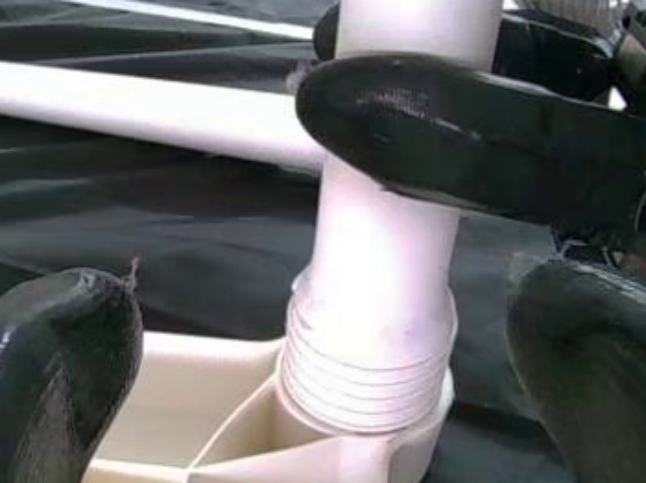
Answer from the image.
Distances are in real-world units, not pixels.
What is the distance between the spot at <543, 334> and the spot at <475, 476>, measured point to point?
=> Around 7.3 in, point to point.
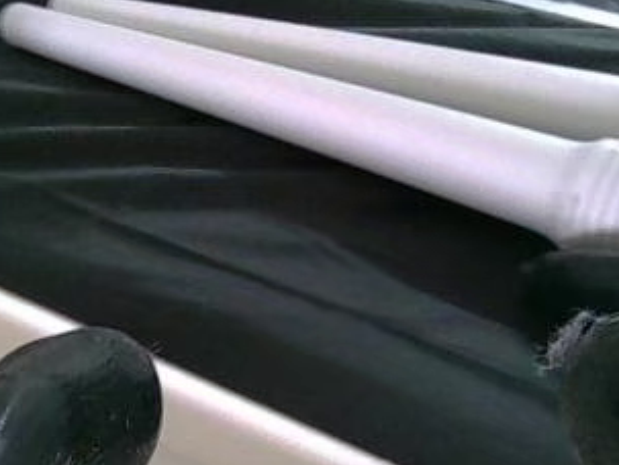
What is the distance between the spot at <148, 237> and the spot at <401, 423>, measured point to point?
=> Around 6.3 in, point to point.
